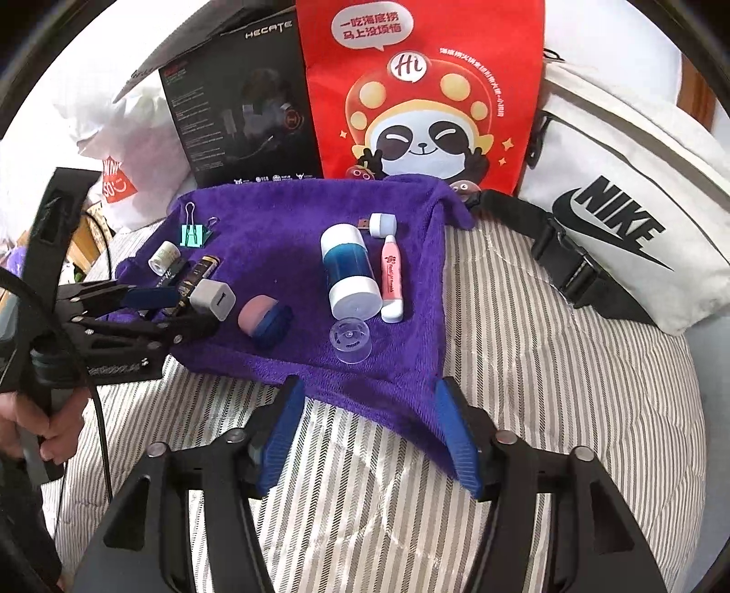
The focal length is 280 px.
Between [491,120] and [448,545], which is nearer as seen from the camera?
[448,545]

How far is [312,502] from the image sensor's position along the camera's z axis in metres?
0.139

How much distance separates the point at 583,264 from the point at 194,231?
0.401 metres

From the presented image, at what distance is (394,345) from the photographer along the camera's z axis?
7.59 inches

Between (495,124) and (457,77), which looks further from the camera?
(495,124)

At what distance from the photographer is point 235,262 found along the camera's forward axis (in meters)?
0.257

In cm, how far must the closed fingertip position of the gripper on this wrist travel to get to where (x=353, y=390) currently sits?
2.0

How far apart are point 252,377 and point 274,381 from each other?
0.022 m

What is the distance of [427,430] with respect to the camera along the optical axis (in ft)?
0.465

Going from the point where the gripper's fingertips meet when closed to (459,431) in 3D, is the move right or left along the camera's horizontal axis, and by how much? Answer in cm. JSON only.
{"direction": "right", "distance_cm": 2.8}

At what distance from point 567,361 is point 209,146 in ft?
1.528

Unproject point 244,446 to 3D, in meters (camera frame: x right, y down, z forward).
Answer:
(-0.037, 0.040, 0.070)

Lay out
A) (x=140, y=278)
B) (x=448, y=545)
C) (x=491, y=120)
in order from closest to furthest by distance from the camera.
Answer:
1. (x=448, y=545)
2. (x=491, y=120)
3. (x=140, y=278)

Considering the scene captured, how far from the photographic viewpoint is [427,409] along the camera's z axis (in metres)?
0.137

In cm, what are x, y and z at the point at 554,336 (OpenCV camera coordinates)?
(14.9, 2.1, 19.3)

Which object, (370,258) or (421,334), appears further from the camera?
(370,258)

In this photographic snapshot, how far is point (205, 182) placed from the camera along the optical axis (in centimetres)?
33.5

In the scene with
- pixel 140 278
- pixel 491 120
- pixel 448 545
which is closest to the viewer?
pixel 448 545

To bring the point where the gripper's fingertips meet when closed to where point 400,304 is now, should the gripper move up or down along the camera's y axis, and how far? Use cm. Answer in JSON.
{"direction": "up", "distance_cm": 4.1}

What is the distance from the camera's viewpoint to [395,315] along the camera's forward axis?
0.644 feet

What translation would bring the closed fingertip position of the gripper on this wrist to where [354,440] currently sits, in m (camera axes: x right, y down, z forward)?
(-0.011, 0.045, 0.032)

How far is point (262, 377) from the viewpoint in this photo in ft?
0.533

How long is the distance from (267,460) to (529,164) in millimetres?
331

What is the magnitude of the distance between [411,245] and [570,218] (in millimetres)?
172

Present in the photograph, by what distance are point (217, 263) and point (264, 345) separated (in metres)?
0.124

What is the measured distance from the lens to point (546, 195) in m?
0.237

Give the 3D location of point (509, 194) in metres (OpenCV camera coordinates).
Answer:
(0.158, -0.132, 0.274)
